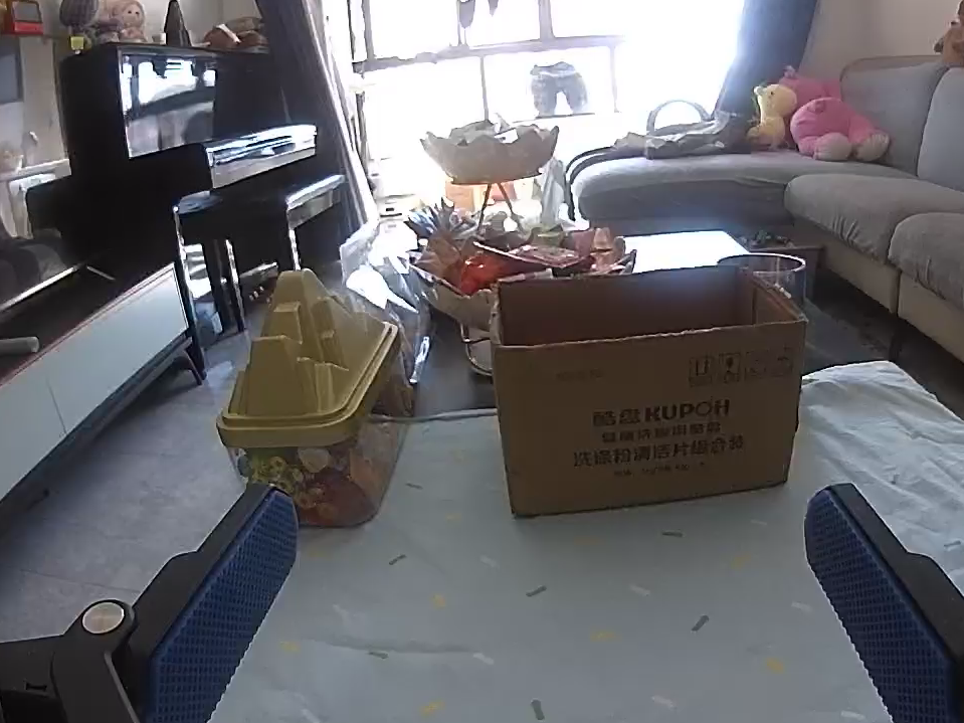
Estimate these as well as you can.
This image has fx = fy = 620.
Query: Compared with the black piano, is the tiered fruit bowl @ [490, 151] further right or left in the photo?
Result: right
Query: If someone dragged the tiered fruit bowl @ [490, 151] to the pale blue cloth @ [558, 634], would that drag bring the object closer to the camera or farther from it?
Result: closer
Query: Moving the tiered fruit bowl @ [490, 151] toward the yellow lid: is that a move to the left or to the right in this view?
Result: left
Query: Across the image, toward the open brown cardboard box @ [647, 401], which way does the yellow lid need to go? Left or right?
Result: right
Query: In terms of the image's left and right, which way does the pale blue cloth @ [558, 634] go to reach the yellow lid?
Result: left
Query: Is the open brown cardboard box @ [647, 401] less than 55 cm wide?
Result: yep
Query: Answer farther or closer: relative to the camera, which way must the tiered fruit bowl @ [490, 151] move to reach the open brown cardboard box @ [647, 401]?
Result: closer
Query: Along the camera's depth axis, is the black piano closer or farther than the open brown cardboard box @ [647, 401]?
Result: farther
